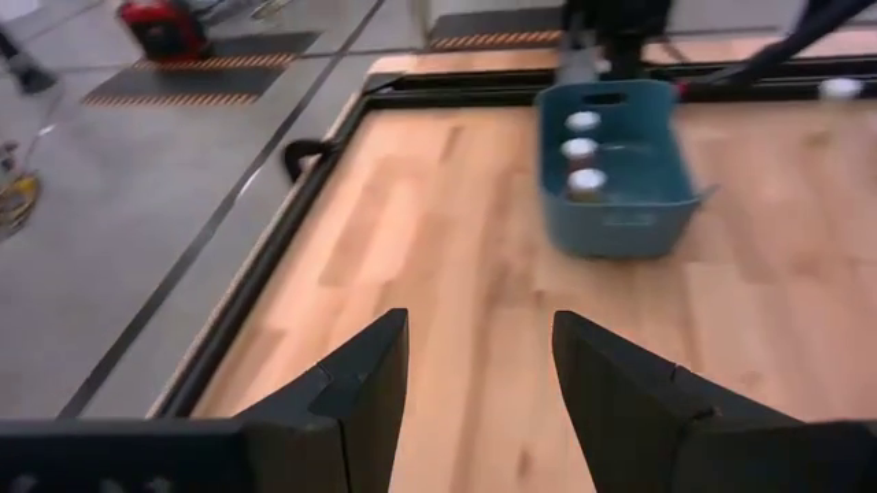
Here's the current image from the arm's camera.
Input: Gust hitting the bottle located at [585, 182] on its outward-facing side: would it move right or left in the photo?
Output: left
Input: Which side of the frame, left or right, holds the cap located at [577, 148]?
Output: right
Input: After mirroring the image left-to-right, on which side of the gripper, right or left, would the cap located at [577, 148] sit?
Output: left
